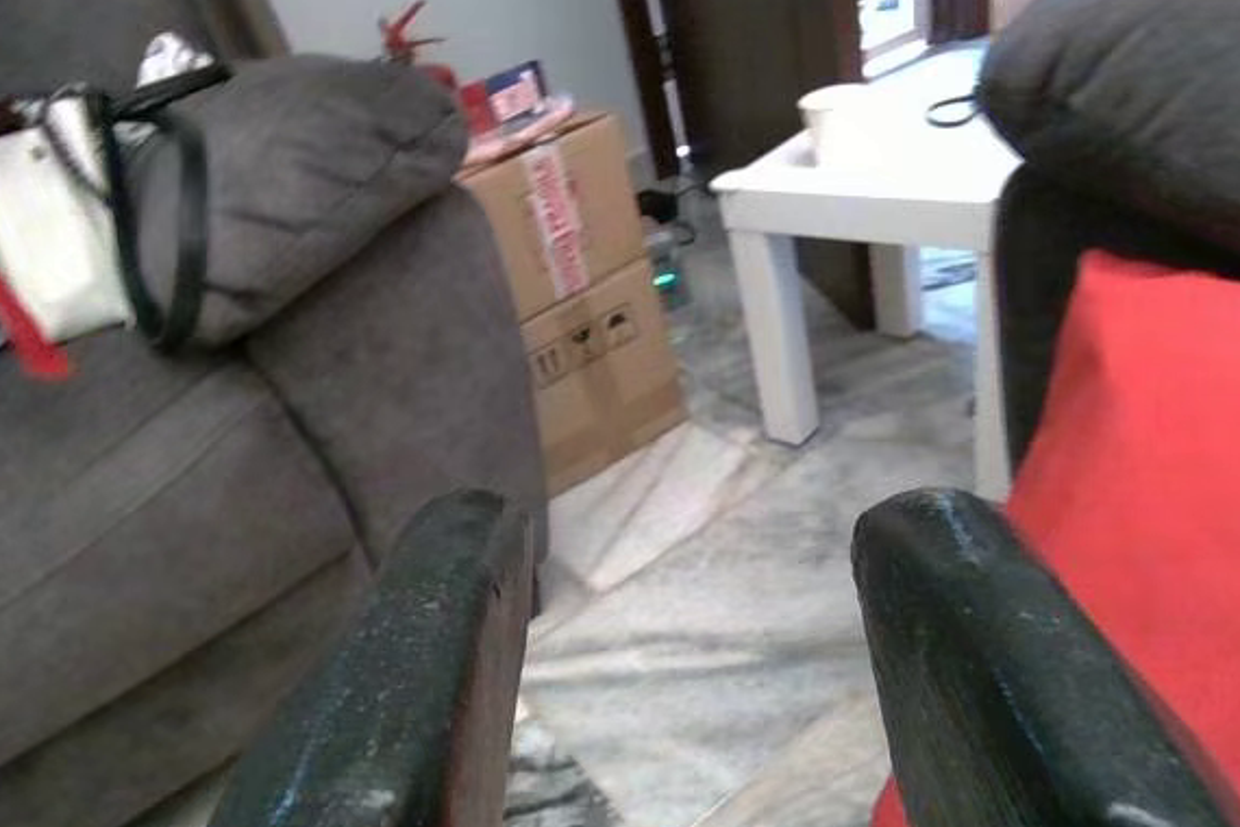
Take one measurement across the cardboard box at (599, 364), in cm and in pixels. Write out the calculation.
True span ≈ 21.9 cm
Edge pixels: (585, 295), (619, 459)
Span in pixels = √((619 - 585)² + (459 - 295)²) = 167 px
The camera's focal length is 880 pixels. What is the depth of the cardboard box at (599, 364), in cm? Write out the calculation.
Distance = focal length × true span / span in pixels = 880 × 21.9 / 167 = 115.4 cm
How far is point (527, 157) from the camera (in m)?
0.943
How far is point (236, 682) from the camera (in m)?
0.761
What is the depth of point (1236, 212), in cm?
36.0
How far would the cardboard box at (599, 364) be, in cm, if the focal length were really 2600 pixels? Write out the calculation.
Distance = focal length × true span / span in pixels = 2600 × 21.9 / 167 = 341.0 cm
